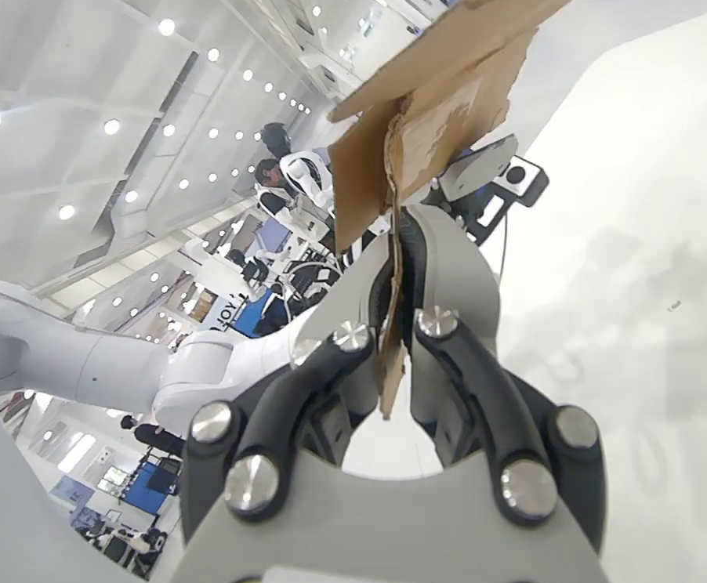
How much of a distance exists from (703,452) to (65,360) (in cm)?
62.3

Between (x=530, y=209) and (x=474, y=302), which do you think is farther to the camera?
(x=530, y=209)

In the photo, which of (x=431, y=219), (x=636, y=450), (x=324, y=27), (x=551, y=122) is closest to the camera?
(x=431, y=219)

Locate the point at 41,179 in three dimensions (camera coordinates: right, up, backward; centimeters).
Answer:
(-391.0, 138.0, -471.0)

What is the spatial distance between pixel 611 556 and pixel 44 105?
19.078 ft

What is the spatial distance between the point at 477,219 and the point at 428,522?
1.069 feet

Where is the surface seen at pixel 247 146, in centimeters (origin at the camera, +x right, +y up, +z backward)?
(-192.4, 270.4, -688.8)

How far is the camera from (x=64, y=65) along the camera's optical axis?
13.339ft

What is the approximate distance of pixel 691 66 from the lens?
1.298 feet

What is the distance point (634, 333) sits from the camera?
1.038ft

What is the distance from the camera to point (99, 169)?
5342 millimetres

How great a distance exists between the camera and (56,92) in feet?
13.744

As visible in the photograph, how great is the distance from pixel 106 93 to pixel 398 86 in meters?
6.146

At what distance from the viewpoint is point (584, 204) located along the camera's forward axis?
1.512 ft

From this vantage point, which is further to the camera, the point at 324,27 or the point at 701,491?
the point at 324,27

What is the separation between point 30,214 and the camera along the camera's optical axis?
489.5 centimetres

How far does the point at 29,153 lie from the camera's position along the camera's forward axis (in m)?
4.354

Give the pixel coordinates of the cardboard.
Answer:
[445, 71]
